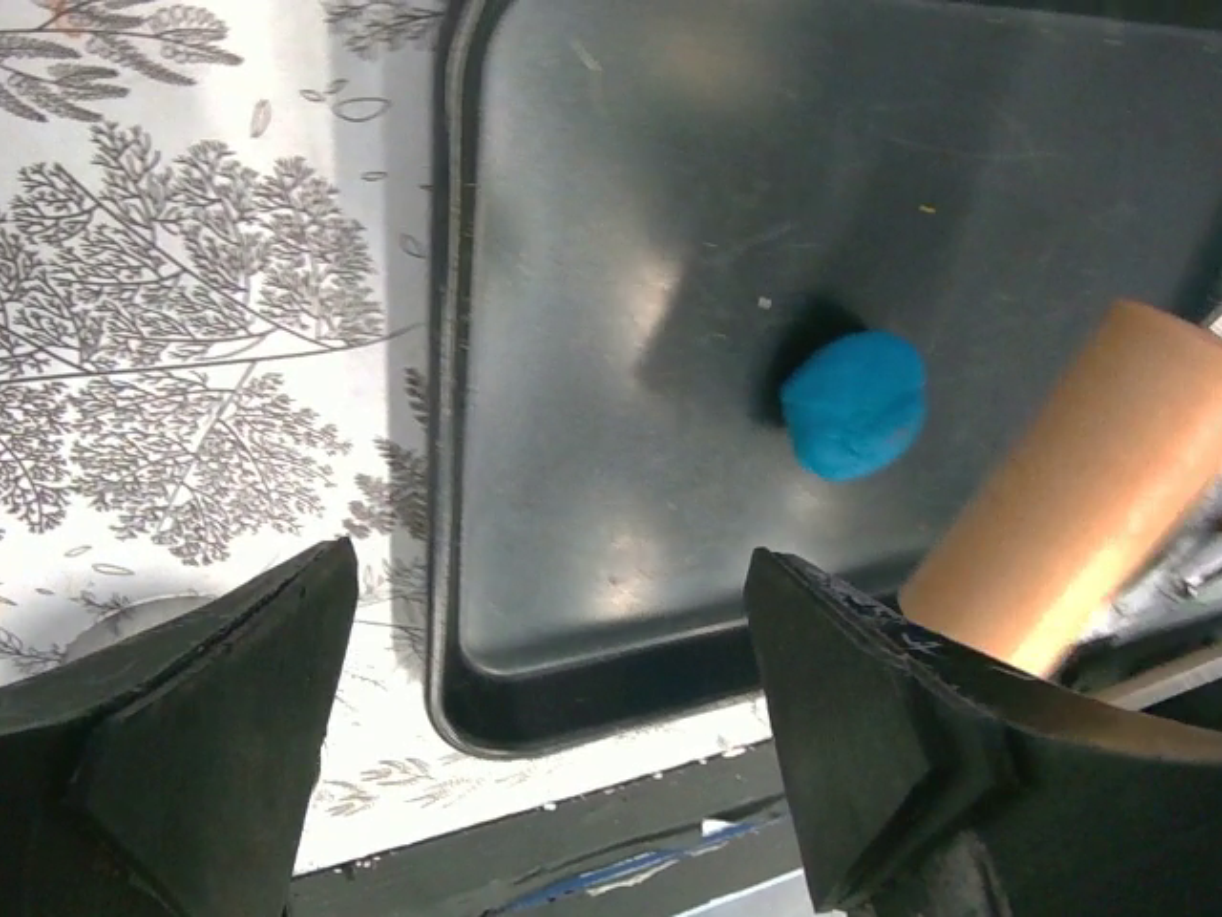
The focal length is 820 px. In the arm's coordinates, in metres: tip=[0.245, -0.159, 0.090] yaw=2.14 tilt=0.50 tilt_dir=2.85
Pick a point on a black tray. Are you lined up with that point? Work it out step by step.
Black tray: pixel (739, 172)
Where the gripper would land: (432, 384)
Offset right in the image ≈ 0.085 m
Offset up in the image ≈ 0.048 m
Image right, in the arm's axes = (cos(yaw), sin(yaw)) = (cos(2.14), sin(2.14)) = (-0.539, 0.842)
Image up, in the arm's axes = (-sin(yaw), cos(yaw)) = (-0.842, -0.539)
Move = offset right · image right + offset up · image up = 0.085 · (-0.539, 0.842) + 0.048 · (-0.842, -0.539) = (-0.086, 0.046) m
Target = tip + move = (0.245, -0.159) + (-0.086, 0.046) = (0.159, -0.113) m
Distance to move = √((-0.086)² + 0.046²) = 0.098 m
Lined up (within 0.02 m)? 0.098 ≥ 0.02, so no
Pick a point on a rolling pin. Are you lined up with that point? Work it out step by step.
Rolling pin: pixel (1167, 400)
Where the gripper would land: (432, 384)
Offset right in the image ≈ 0.138 m
Offset up in the image ≈ 0.016 m
Image right, in the arm's axes = (cos(yaw), sin(yaw)) = (cos(2.14), sin(2.14)) = (-0.539, 0.842)
Image up, in the arm's axes = (-sin(yaw), cos(yaw)) = (-0.842, -0.539)
Move = offset right · image right + offset up · image up = 0.138 · (-0.539, 0.842) + 0.016 · (-0.842, -0.539) = (-0.088, 0.108) m
Target = tip + move = (0.245, -0.159) + (-0.088, 0.108) = (0.157, -0.051) m
Distance to move = √((-0.088)² + 0.108²) = 0.139 m
Lined up (within 0.02 m)? 0.139 ≥ 0.02, so no
